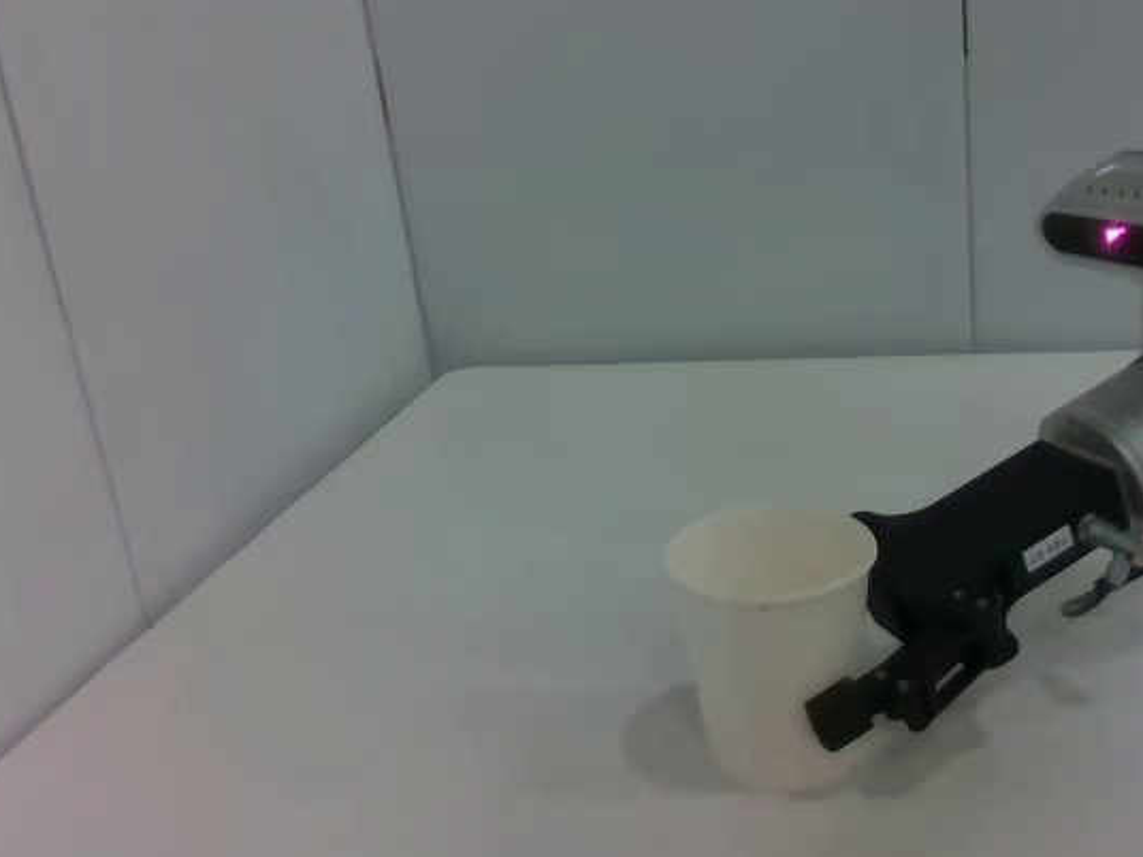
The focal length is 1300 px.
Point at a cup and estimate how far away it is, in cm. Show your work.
Location: (773, 640)
Edge pixels: (769, 508), (769, 791)
Size in pixels = 791 - 508 = 283 px
True size ≈ 9.9 cm
Depth = focal length × true size / size in pixels = 1300 × 9.9 / 283 = 45.5 cm
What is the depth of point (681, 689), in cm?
52.2
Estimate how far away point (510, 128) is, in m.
0.88
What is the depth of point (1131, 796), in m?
0.44
